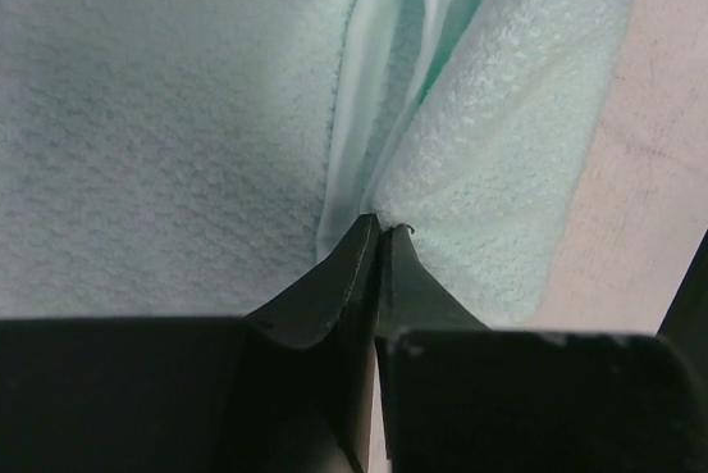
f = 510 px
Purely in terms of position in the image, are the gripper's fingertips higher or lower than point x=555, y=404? higher
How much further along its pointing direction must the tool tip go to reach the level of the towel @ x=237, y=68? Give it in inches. 0.9 in
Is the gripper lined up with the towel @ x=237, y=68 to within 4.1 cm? no
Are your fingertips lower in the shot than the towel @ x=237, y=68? yes
